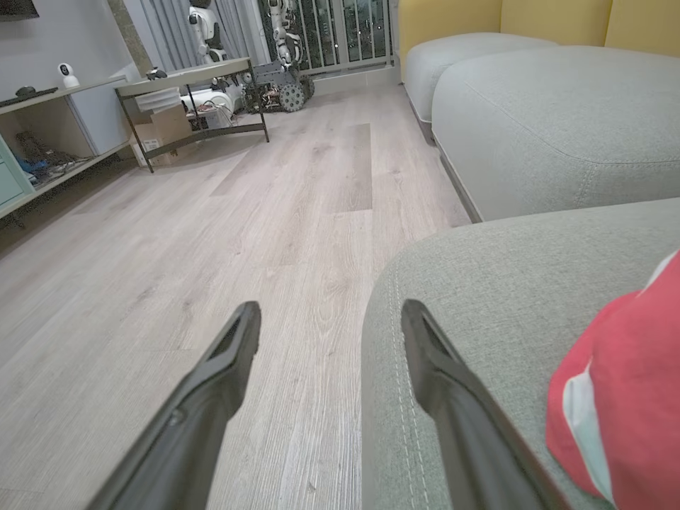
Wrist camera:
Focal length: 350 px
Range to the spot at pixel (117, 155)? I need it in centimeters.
238.1 centimeters
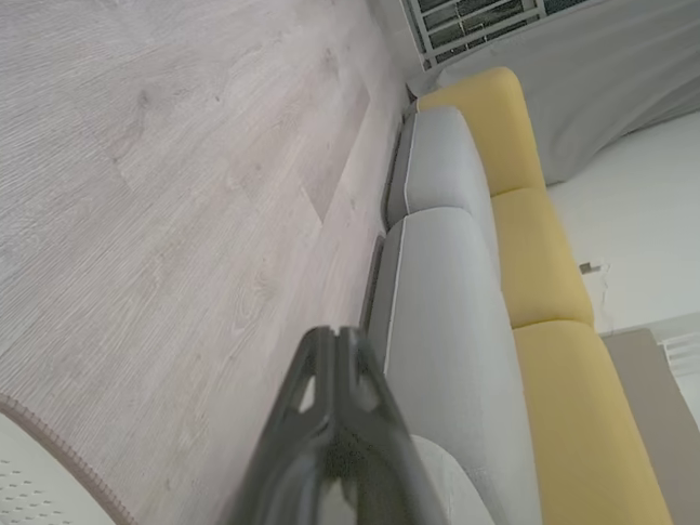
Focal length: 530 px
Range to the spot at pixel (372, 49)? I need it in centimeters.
279.4 centimeters
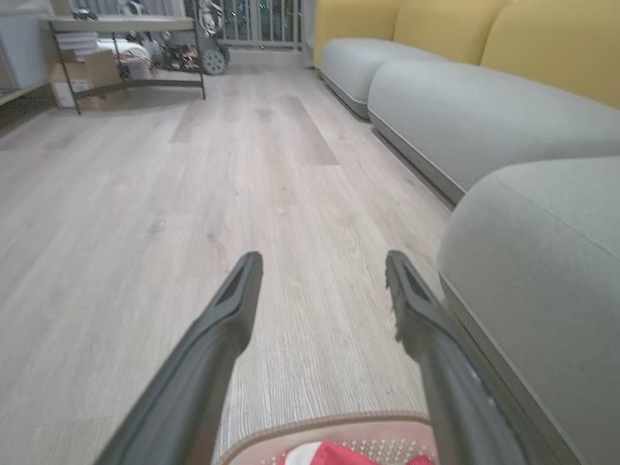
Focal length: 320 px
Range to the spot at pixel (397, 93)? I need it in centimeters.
133.4 centimeters
